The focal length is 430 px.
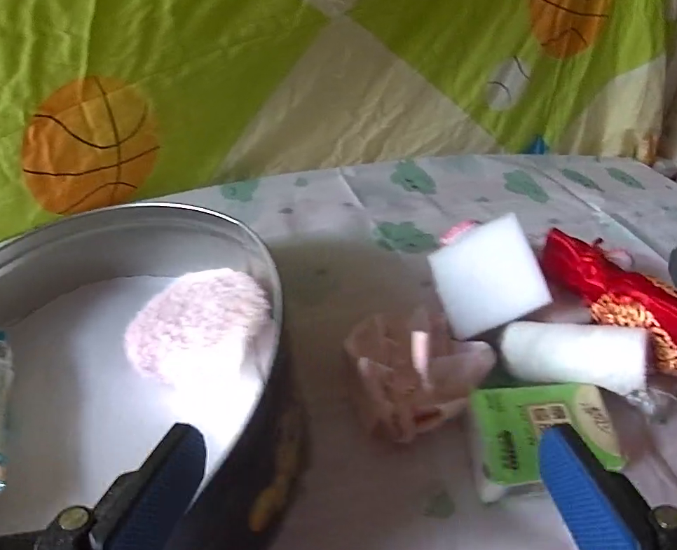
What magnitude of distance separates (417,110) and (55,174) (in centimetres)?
38.8

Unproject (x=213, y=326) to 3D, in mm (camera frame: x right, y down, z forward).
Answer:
(-64, 26, 211)

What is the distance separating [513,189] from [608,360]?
0.29 metres

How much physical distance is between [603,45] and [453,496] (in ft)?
1.87

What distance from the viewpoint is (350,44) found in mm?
381

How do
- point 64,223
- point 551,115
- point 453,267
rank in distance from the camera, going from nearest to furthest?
1. point 453,267
2. point 64,223
3. point 551,115

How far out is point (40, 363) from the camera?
23.2 cm

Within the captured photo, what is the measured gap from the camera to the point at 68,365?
23.1cm

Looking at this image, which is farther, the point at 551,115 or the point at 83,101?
the point at 551,115

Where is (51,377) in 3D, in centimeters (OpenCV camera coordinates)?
(-18.4, 6.0, 22.2)

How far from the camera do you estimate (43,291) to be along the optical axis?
0.898ft

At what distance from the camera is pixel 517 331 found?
0.21m

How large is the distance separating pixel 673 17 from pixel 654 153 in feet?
0.75

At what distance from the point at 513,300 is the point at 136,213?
246 millimetres

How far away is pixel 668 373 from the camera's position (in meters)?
0.18

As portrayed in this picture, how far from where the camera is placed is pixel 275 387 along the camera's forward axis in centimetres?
14.6

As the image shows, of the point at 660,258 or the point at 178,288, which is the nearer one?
the point at 178,288

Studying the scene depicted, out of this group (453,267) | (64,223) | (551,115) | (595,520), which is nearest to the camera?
(595,520)

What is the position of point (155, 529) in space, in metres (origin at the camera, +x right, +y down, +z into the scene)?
(-0.041, 0.053, 0.074)

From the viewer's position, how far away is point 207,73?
348mm

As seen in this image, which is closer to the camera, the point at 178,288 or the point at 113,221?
the point at 178,288

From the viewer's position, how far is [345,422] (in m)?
0.20

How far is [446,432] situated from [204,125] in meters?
0.35
